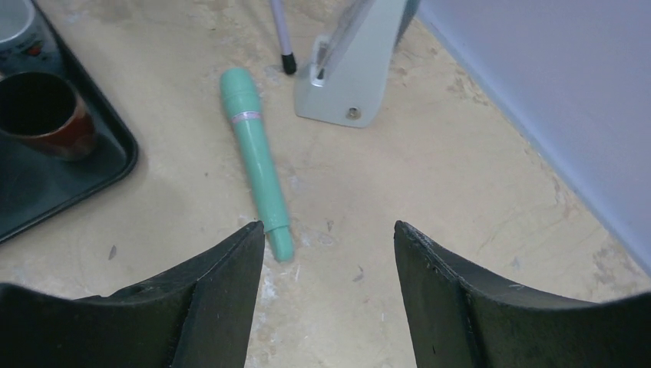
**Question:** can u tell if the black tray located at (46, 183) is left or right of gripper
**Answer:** left

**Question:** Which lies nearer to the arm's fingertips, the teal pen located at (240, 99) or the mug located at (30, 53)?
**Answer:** the teal pen

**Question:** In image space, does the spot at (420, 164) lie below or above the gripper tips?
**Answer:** above

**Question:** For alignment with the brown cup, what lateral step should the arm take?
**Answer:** 28.5 cm to the left

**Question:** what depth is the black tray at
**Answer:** 34.7 cm

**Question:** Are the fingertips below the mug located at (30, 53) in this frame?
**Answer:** yes

